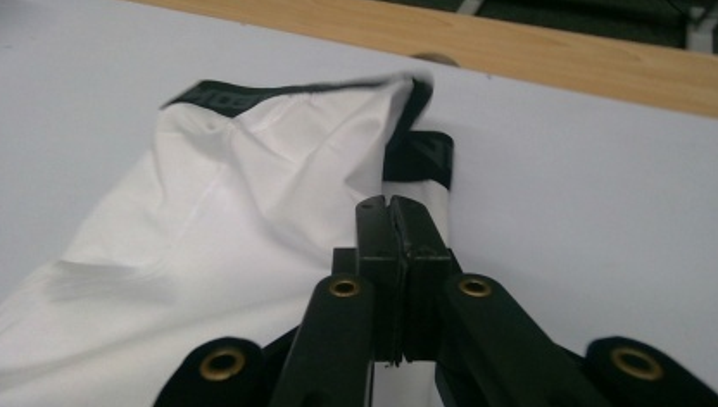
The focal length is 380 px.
Estimate, in the real 3D scene, the distance from the spot at x=679, y=102 to the spot at x=585, y=323. Report lengths in cm.
19.3
How do the spot at x=75, y=288 and the spot at x=123, y=378 compare, which is closer to the camera?
spot at x=123, y=378
Distance, the spot at x=682, y=57 to the spot at x=75, y=288? Report lengths in cm.
41.5
For this image, determine the depth of the spot at x=682, y=57. Report lengths in cm.
27.7
